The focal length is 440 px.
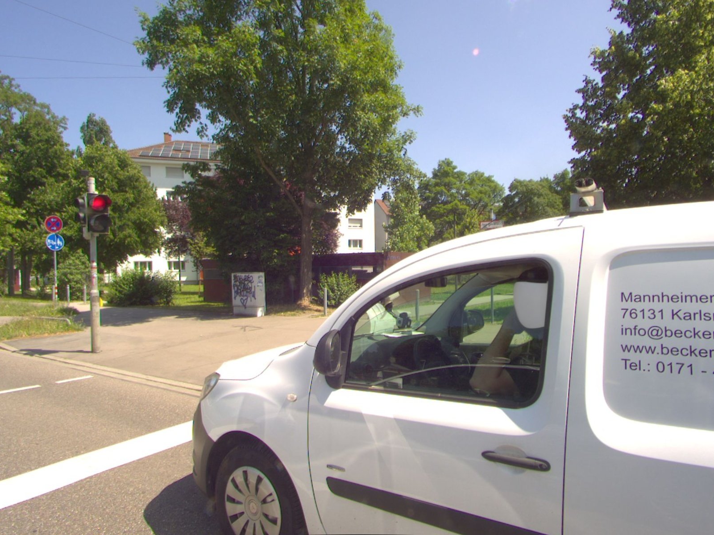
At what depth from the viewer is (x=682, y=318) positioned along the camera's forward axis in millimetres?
1354

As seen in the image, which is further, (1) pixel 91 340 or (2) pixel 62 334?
(2) pixel 62 334

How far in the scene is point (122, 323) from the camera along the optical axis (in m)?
12.8

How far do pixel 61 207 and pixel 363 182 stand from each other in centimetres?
2804

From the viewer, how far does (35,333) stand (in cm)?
1061

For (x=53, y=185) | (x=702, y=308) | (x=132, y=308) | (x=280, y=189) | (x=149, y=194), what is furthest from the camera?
(x=53, y=185)

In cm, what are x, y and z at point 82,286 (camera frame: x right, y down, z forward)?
(-1620, 105, 2582)

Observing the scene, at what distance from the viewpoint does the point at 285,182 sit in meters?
16.1

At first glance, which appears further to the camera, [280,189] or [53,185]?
[53,185]

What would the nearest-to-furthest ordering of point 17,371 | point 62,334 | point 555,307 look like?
point 555,307 < point 17,371 < point 62,334

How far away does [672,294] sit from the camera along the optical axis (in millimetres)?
1437

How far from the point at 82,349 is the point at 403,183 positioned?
12.6 metres

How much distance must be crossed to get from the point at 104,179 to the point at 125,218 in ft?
8.78

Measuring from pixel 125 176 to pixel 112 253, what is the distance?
5052 mm

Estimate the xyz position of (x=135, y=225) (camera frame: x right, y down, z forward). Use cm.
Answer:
(-1484, -270, 2937)

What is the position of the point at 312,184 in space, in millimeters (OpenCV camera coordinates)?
(-1554, -2781, 15400)

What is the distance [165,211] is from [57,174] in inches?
407

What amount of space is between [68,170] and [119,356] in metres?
33.0

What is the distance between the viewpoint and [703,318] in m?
1.35

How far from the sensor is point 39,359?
26.9 feet

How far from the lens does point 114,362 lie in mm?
7733

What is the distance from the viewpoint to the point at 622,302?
4.83 feet

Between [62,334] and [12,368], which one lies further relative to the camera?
[62,334]
